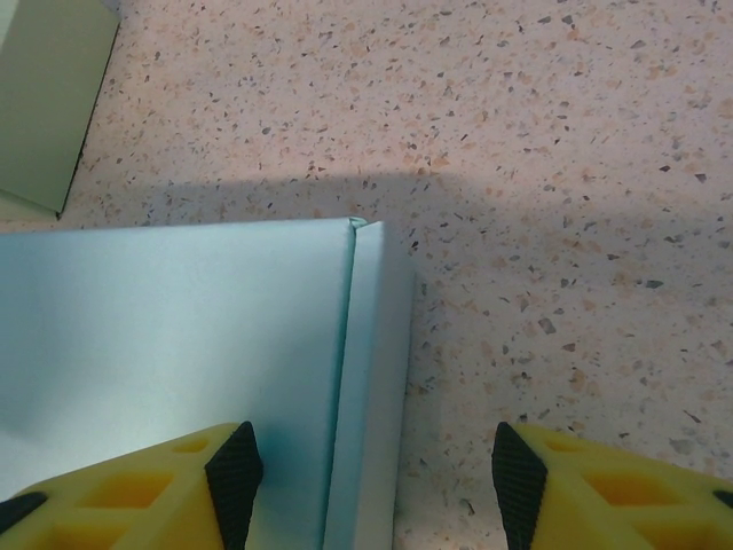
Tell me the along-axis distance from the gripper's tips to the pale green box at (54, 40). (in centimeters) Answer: That'd be 14.7 centimeters.
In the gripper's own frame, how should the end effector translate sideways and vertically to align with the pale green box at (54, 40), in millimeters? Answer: The gripper should go 136 millimeters to the left and 80 millimeters up.
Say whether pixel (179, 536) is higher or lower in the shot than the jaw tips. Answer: Pixel (179, 536) is lower in the shot.
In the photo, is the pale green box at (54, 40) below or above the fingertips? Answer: The pale green box at (54, 40) appears above the fingertips in the photo.
